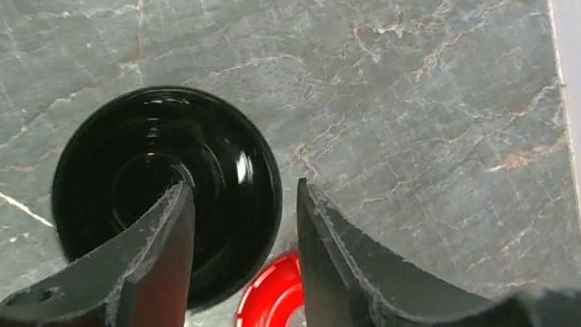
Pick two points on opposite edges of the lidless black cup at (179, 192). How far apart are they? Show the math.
Actual size ≈ 8.9 cm
Edge pixels: (65, 145), (277, 233)
Size in the image = √((277 − 65)² + (233 − 145)²) = 230 px
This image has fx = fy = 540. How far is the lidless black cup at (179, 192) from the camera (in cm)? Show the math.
Depth = focal length × actual size / size in the image = 540 × 8.9 / 230 = 20.9 cm
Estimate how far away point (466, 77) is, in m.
0.37
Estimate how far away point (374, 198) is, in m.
0.34
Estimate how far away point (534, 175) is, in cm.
37.5
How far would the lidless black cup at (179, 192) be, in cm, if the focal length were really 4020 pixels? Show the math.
Depth = focal length × actual size / size in the image = 4020 × 8.9 / 230 = 155.6 cm
